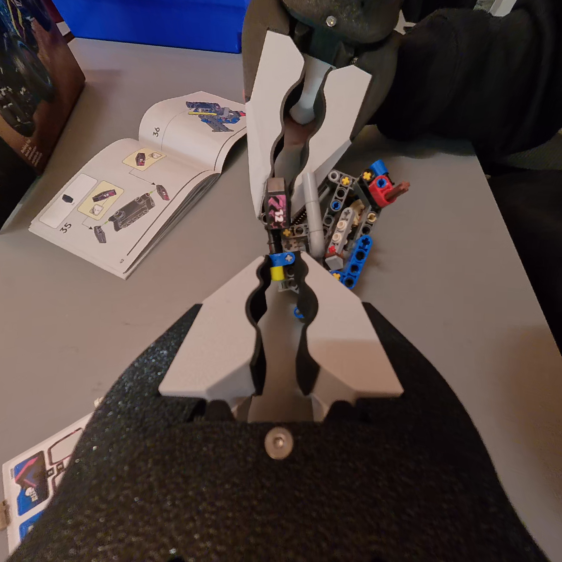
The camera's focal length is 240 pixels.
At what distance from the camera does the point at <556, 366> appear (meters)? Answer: It's 0.163 meters away.
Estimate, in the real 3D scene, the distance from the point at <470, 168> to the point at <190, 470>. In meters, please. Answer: Somewhere around 0.349 meters.
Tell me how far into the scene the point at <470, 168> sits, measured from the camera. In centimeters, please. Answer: It's 25.9 centimeters away.
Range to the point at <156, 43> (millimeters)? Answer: Maybe 369 millimeters.
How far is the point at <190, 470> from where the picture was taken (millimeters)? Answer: Approximately 46 millimeters.
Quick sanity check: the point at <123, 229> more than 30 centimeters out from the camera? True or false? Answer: false
